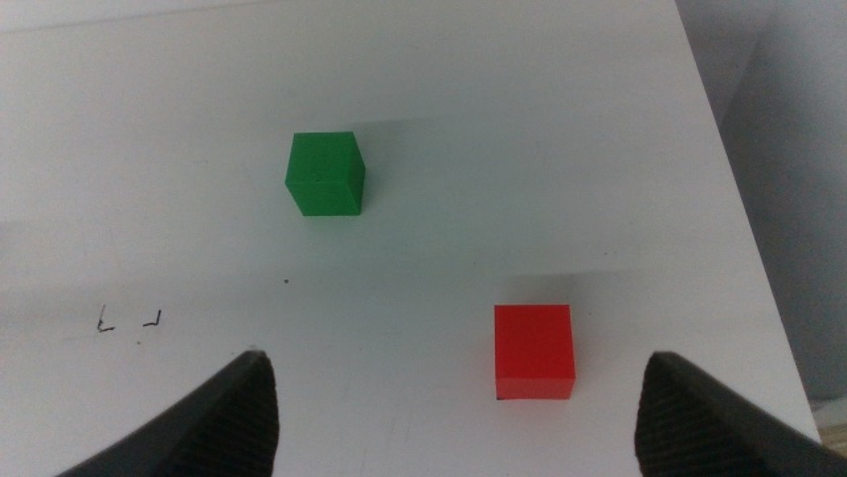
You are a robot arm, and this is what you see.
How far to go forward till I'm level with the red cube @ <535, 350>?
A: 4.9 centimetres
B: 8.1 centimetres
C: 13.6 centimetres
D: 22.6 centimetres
D: 22.6 centimetres
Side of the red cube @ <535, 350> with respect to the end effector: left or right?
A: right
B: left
A: right
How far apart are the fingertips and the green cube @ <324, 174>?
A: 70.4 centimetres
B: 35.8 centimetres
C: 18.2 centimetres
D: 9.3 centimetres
B: 35.8 centimetres
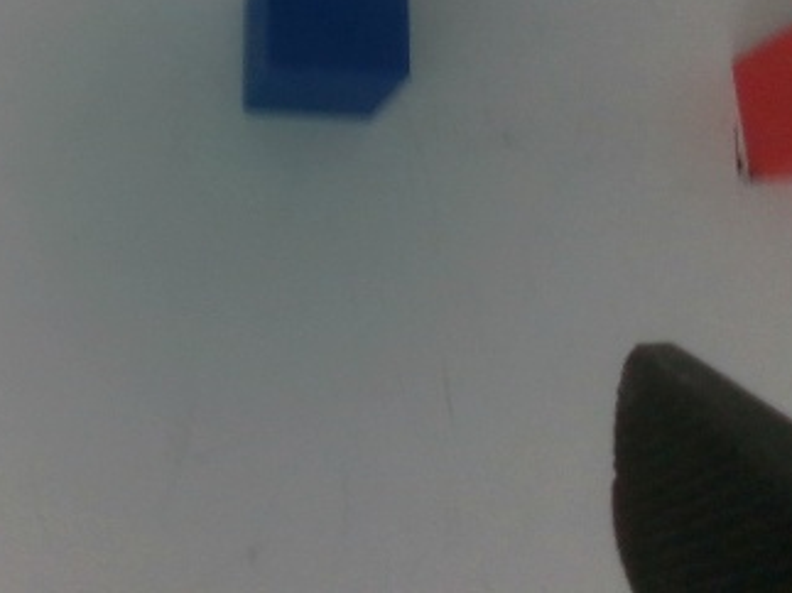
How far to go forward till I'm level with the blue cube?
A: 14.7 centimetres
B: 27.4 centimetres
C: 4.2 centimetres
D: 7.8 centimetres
B: 27.4 centimetres
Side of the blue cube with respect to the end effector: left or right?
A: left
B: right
B: right
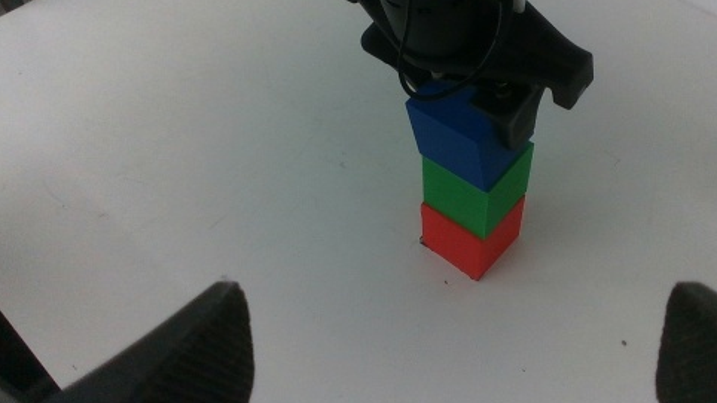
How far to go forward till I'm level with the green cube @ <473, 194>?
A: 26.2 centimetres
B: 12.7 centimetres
A: 26.2 centimetres
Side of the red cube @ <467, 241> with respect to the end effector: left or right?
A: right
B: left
A: right
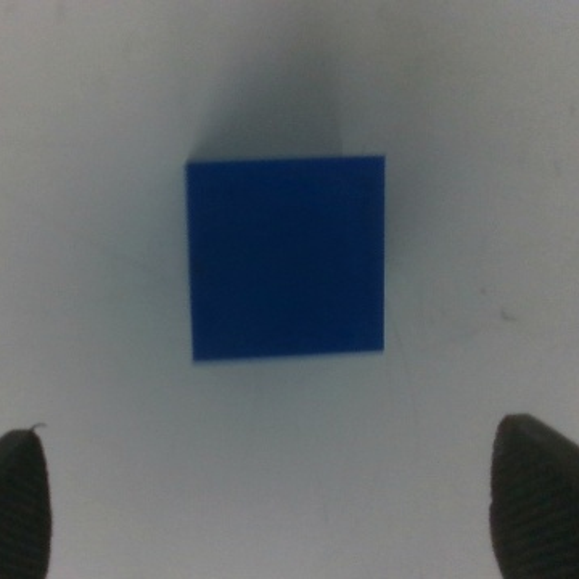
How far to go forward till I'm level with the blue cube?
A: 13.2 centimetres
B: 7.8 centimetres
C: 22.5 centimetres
B: 7.8 centimetres
